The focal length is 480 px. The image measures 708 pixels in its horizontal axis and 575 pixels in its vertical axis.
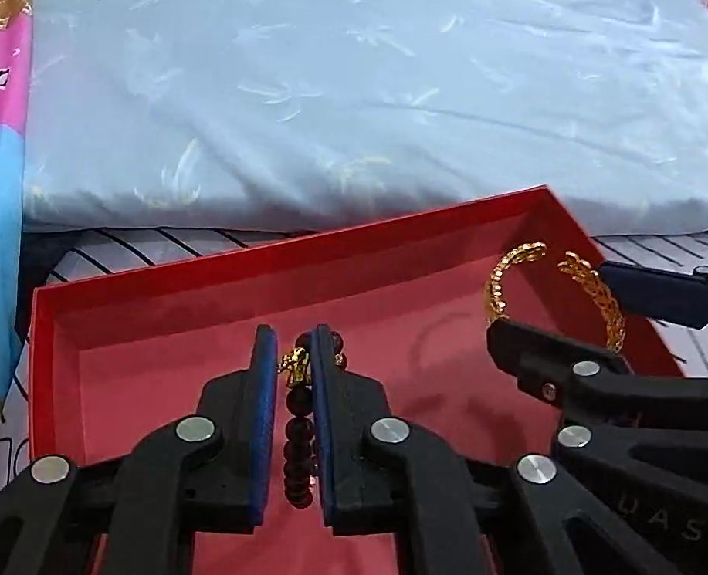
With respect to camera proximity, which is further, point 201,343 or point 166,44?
point 166,44

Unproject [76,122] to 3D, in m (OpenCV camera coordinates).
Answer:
(-0.154, -0.089, 0.221)

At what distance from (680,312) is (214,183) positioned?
0.205 metres

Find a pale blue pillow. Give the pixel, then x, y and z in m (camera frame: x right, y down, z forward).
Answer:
(408, 45), at (0.044, -0.174, 0.314)

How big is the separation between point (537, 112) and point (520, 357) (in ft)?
0.692

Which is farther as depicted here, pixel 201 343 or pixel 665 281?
pixel 201 343

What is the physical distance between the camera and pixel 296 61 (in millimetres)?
280

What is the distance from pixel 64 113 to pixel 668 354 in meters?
0.336

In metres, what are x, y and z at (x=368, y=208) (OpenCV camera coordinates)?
(0.007, -0.038, 0.224)

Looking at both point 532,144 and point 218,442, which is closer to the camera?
point 218,442

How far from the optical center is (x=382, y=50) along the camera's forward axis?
0.304m

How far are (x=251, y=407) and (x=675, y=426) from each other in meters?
0.094

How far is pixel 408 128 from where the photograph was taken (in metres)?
0.252

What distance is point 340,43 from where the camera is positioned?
0.302m

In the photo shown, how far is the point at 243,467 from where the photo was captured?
0.237 feet

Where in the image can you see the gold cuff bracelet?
(555,292)

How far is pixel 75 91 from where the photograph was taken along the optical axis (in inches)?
9.29

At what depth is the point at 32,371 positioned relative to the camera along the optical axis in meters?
0.136

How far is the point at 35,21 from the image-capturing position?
286 millimetres
